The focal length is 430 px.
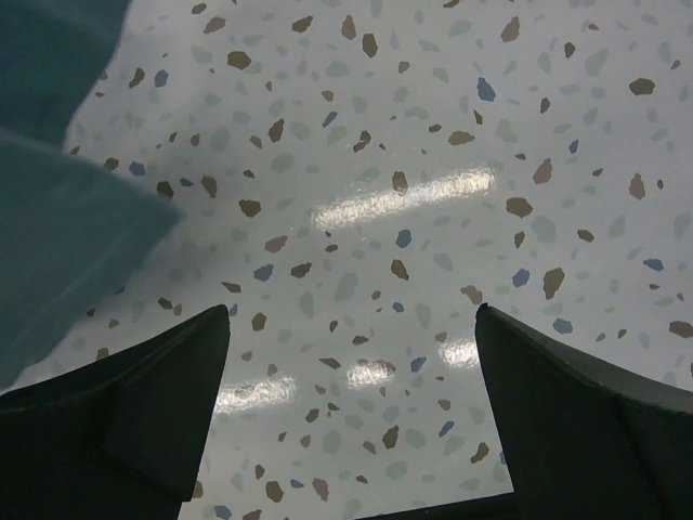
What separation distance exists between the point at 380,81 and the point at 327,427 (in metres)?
0.293

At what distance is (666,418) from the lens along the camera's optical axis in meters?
0.059

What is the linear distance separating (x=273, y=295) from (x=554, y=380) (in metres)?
0.293

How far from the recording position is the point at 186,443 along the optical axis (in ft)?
0.369

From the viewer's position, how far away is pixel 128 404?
0.276 ft

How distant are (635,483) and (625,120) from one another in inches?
14.01

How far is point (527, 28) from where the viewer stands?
344mm

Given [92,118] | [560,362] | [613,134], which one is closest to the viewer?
[560,362]

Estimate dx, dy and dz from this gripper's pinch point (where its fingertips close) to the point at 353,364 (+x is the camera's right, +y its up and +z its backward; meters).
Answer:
(0.000, -0.064, -0.207)

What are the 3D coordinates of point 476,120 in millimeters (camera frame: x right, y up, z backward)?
(100, 120, -348)

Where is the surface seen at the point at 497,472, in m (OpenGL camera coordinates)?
(0.117, -0.169, -0.346)

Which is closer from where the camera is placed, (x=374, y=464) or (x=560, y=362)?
(x=560, y=362)

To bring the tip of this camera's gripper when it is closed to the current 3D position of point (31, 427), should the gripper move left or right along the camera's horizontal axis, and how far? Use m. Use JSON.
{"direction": "left", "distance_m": 0.044}

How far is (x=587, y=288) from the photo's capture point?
0.341m

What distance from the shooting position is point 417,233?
1.154ft

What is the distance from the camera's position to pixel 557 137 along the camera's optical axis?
342 mm

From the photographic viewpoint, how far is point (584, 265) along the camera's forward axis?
1.119 ft

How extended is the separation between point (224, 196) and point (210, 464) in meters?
0.231

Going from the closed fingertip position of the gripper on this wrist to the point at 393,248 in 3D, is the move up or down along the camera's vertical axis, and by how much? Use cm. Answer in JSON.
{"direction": "up", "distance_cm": 3.3}

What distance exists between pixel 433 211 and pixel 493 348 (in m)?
0.230

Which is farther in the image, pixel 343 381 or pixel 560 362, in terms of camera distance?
pixel 343 381

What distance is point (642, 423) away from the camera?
0.064 meters

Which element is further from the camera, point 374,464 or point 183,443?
point 374,464

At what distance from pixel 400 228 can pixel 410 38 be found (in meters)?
0.158

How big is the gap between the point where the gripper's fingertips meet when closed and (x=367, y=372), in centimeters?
21.8

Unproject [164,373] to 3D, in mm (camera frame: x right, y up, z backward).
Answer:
(-45, -25, -99)

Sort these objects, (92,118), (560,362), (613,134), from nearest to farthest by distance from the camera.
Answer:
(560,362), (613,134), (92,118)
